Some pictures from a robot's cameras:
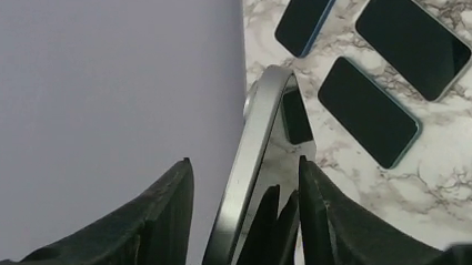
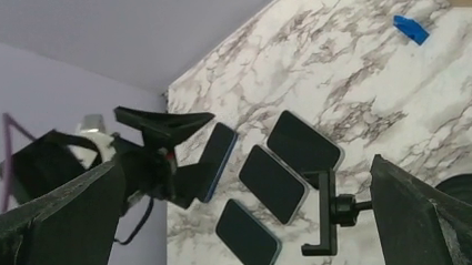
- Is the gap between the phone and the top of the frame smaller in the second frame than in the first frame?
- No
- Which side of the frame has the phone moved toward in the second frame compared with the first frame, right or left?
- Left
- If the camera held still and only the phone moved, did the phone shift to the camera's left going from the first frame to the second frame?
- Yes
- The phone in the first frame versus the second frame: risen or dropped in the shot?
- Risen
